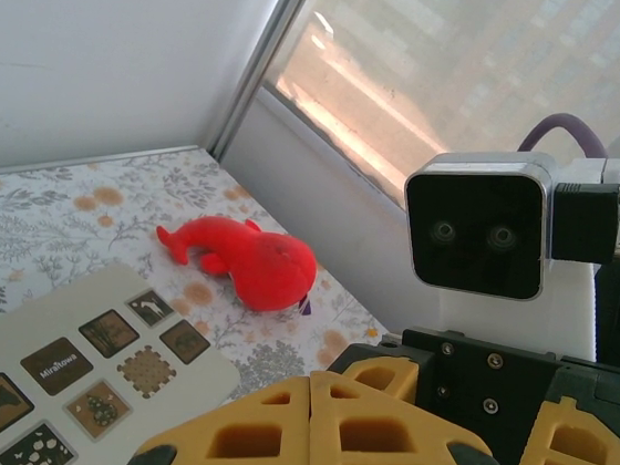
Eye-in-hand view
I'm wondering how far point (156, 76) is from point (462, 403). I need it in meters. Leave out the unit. 0.693
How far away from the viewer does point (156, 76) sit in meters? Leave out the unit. 0.692
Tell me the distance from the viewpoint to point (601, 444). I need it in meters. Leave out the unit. 0.099
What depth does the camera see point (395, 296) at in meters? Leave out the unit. 0.864
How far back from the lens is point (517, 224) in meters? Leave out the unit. 0.125
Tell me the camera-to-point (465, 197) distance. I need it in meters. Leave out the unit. 0.131
